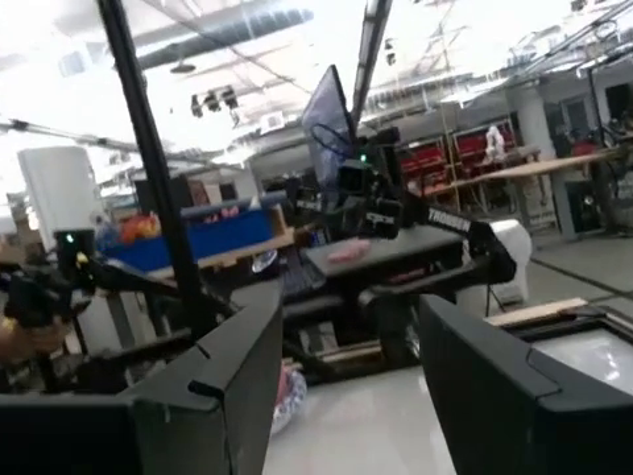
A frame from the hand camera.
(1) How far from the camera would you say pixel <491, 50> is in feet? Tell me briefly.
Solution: Along the camera's viewing axis, pixel <491, 50> is 18.0 ft out.
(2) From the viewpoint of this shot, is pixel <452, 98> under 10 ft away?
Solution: no
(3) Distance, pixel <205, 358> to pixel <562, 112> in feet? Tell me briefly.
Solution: The distance from pixel <205, 358> to pixel <562, 112> is 21.0 ft.
